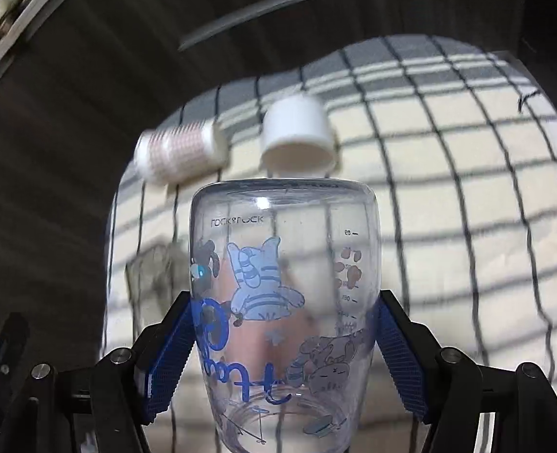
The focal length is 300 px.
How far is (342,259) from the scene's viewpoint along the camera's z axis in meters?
0.09

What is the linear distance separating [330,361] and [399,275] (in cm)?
16.6

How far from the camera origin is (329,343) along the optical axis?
8.3cm

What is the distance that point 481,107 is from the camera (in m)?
0.24

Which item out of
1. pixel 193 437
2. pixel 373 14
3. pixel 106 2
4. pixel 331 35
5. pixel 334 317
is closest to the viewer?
pixel 334 317

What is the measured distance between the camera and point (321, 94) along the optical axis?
32.4 cm

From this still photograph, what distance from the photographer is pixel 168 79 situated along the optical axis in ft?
2.52

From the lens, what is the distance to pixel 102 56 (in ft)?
2.09

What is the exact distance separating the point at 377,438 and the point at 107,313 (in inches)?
13.33

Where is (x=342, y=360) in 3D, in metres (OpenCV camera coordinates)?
(0.020, 0.042, 0.086)

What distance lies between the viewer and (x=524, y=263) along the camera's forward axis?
184mm

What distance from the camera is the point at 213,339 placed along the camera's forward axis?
3.46 inches

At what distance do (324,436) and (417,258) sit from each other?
0.582 feet

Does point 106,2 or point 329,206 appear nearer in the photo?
point 329,206

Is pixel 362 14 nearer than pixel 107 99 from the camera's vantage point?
Yes

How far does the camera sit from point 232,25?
0.63 m

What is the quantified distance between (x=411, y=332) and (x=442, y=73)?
1.041 ft

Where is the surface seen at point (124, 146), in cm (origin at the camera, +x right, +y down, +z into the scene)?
(-55.7, -28.3, 95.2)

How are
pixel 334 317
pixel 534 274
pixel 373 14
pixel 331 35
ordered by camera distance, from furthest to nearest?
pixel 331 35 → pixel 373 14 → pixel 534 274 → pixel 334 317

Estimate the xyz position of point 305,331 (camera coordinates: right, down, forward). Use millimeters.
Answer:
(7, 30, 81)

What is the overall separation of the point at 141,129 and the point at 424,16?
98.1 cm

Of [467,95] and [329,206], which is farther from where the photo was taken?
[467,95]

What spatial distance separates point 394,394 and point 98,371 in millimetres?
210
